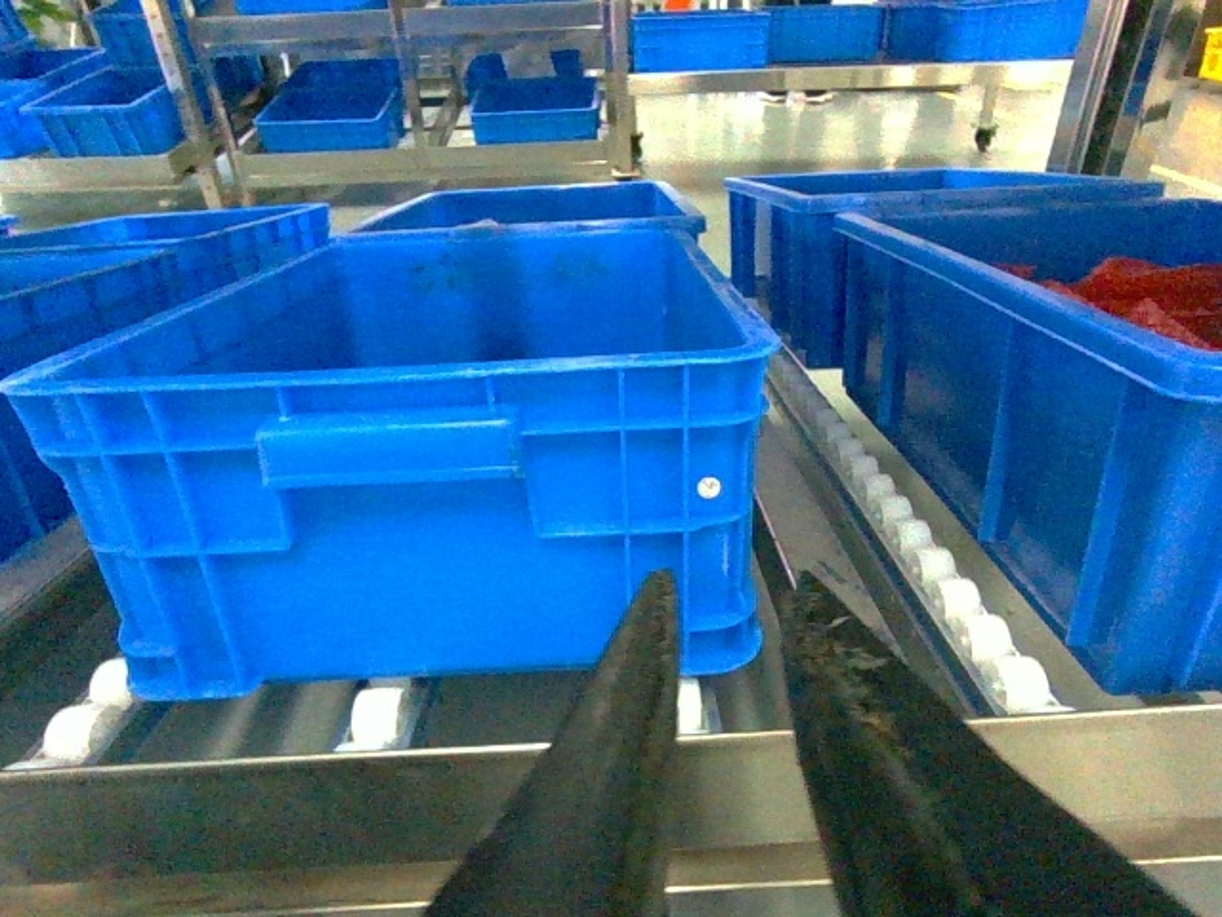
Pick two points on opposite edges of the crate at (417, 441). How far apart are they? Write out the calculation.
Real span: about 30.1 cm
Opposite edges: (42, 460), (759, 425)
Span in pixels = sqrt((759 - 42)^2 + (460 - 425)^2) = 718 px
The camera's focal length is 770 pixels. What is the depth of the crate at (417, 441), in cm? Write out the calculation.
Distance = focal length * real span / span in pixels = 770 * 30.1 / 718 = 32.3 cm
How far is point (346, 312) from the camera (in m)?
0.704
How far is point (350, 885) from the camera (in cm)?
33.3
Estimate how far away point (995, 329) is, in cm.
43.7
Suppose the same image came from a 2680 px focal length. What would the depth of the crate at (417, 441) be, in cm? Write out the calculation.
Distance = focal length * real span / span in pixels = 2680 * 30.1 / 718 = 112.4 cm
